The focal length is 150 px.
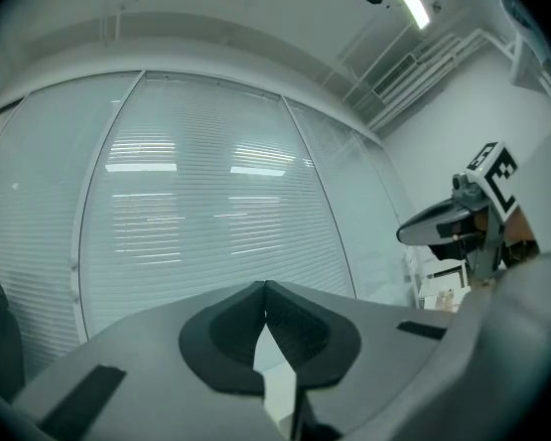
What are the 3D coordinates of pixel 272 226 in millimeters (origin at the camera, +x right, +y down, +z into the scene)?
(-12, 27, 618)

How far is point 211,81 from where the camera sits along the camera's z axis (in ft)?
2.593

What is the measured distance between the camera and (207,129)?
62.6 cm

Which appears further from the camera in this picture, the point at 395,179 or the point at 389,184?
the point at 395,179

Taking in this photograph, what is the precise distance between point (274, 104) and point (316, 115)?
55.3 centimetres

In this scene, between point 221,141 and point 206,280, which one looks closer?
point 206,280

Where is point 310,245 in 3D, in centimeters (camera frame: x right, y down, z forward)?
(16.0, 11.7, 68.1)

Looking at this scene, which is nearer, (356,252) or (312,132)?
(356,252)

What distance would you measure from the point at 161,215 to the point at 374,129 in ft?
11.490

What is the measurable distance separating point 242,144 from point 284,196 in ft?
1.124

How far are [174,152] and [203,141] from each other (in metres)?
0.146

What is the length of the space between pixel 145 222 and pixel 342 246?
0.890 meters

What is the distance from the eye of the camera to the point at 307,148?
966 mm

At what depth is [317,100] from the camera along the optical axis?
1.530 m

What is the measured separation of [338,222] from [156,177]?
0.909 metres

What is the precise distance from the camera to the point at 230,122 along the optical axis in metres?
0.718

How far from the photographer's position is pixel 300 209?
728 millimetres

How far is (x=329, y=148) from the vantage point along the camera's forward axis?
3.753ft

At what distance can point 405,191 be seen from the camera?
2.116 m

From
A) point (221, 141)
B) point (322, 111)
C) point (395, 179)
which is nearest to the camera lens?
point (221, 141)

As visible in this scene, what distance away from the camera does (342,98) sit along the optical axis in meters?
2.287

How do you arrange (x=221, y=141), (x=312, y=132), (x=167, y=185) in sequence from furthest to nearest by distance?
(x=312, y=132)
(x=221, y=141)
(x=167, y=185)

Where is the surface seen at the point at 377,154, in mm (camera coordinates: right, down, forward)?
(1583, -996, 1948)
